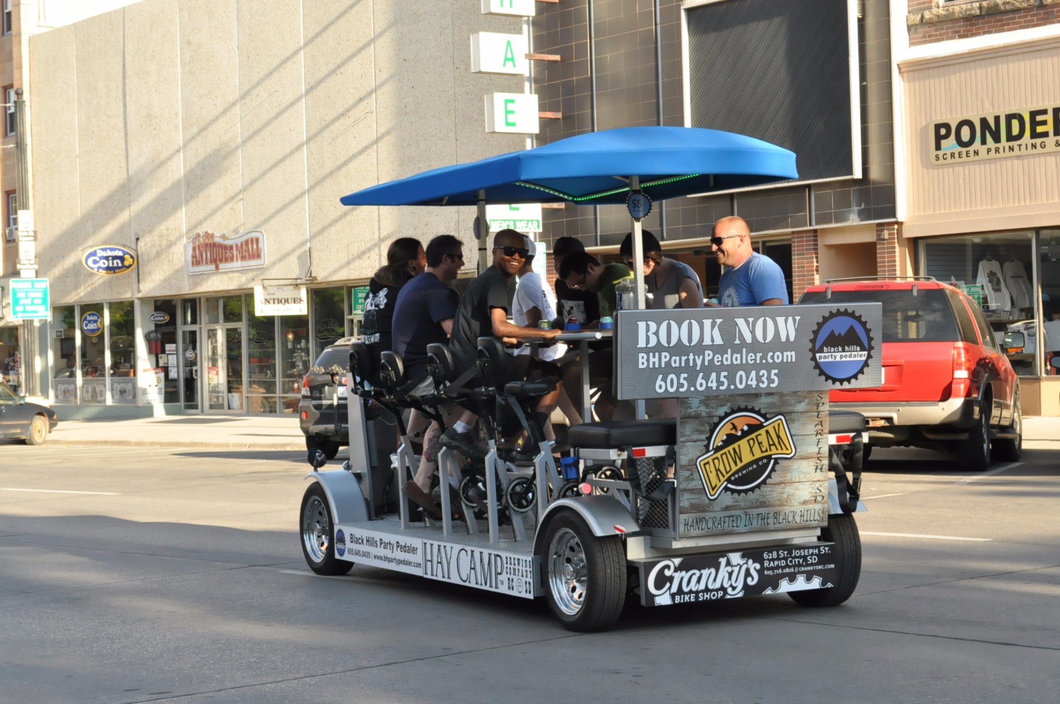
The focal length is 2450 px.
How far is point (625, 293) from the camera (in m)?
13.823
